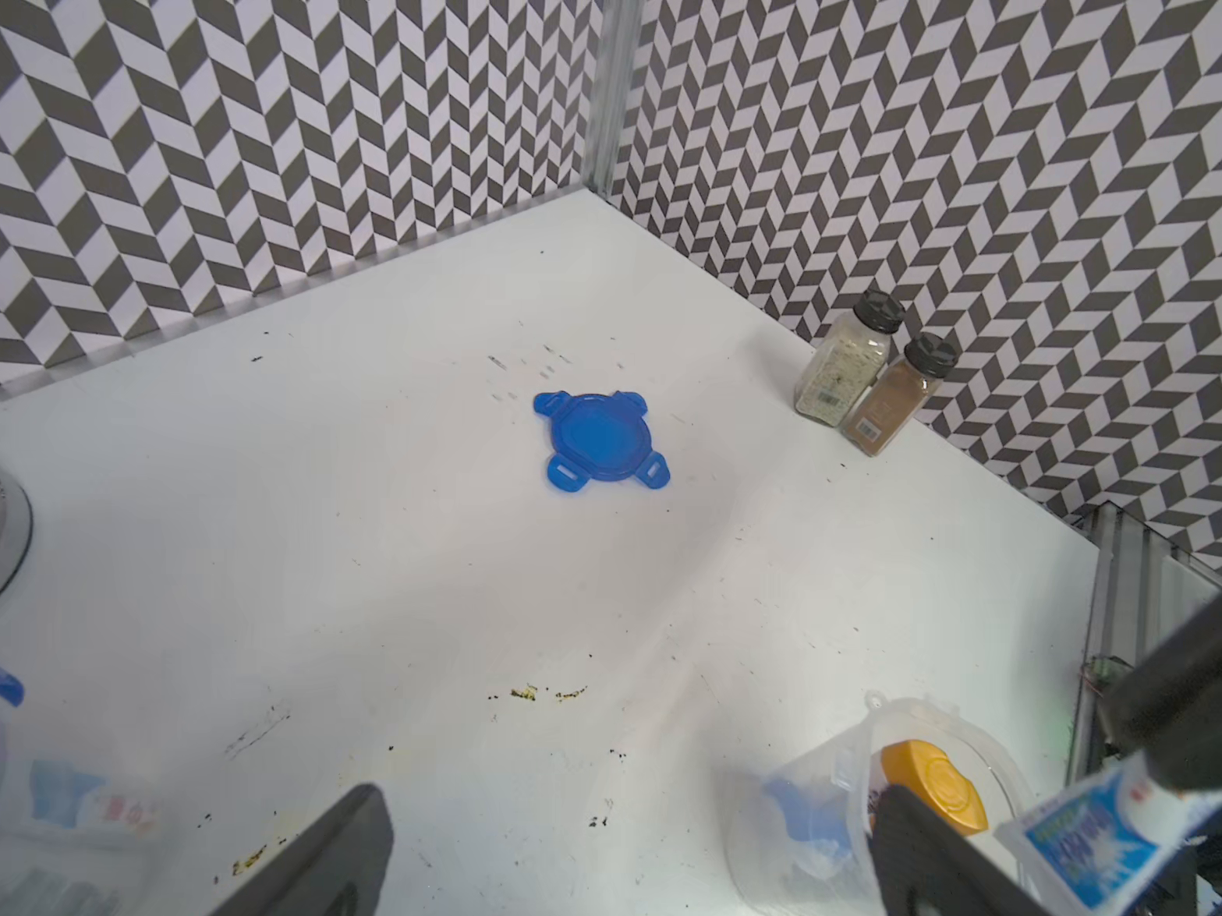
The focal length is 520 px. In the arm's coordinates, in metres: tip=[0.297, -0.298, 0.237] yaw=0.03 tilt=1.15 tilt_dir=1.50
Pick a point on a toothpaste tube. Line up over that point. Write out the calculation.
Toothpaste tube: at (1103, 836)
Going straight down, the gripper lands at: (518, 892)
Offset right in the image ≈ 0.125 m
Offset up in the image ≈ -0.002 m
Image right, in the arm's axes = (cos(yaw), sin(yaw)) = (cos(0.03), sin(0.03)) = (1.000, 0.030)
Image up, in the arm's axes = (-sin(yaw), cos(yaw)) = (-0.030, 1.000)
Move = offset right × image right + offset up × image up = 0.125 × (1.000, 0.030) + (-0.002) × (-0.030, 1.000) = (0.125, 0.002) m
Target = tip + move = (0.297, -0.298) + (0.125, 0.002) = (0.422, -0.296) m
Distance to move = √(0.125² + 0.002²) = 0.125 m
Already lined up (within 0.02 m)? 0.125 ≥ 0.02, so no
